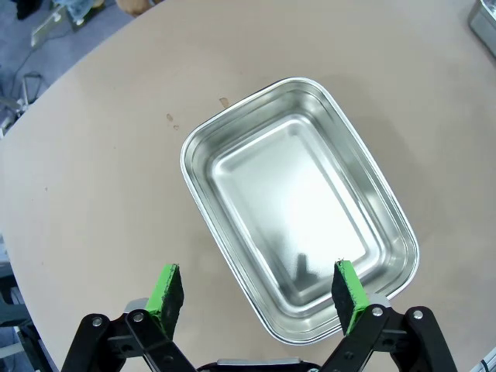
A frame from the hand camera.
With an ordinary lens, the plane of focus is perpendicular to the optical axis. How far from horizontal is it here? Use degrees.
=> 11
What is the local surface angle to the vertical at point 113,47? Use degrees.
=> 90
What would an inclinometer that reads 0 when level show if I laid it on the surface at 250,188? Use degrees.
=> 0
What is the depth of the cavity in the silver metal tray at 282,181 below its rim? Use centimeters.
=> 5.1
